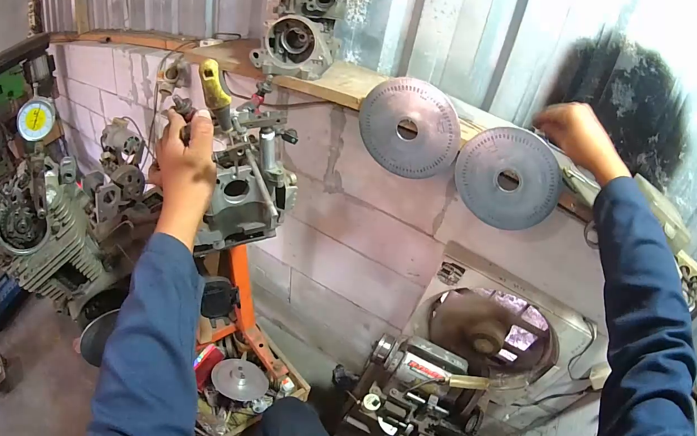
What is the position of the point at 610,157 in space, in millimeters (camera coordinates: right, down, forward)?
(346, -89, 352)

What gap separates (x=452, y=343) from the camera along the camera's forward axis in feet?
2.791

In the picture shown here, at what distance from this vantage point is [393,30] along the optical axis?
0.642 meters

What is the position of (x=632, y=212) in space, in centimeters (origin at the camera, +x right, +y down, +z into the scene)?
(33.8, -1.6, 30.5)

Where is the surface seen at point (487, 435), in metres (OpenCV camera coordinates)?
(0.537, 0.805, 1.024)

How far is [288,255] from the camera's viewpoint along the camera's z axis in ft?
3.369

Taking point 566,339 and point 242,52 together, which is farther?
point 242,52

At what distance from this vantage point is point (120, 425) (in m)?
0.199

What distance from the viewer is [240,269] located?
68.0cm

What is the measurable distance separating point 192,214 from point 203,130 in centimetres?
8.7

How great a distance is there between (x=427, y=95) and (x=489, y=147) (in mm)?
119

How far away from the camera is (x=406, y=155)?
1.800 ft

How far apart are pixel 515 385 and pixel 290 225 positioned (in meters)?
0.762

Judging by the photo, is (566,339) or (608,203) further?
(566,339)

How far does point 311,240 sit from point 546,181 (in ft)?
2.092

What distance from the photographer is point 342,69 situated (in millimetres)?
670

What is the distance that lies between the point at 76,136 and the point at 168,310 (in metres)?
2.226

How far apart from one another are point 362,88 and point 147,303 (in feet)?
1.575

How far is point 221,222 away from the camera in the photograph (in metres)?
0.442

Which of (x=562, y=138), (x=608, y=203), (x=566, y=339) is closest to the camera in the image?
(x=608, y=203)

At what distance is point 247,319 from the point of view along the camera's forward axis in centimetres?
81.6

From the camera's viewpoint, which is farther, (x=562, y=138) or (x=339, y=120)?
(x=339, y=120)

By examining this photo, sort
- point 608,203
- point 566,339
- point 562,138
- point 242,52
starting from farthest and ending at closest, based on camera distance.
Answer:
1. point 242,52
2. point 566,339
3. point 562,138
4. point 608,203
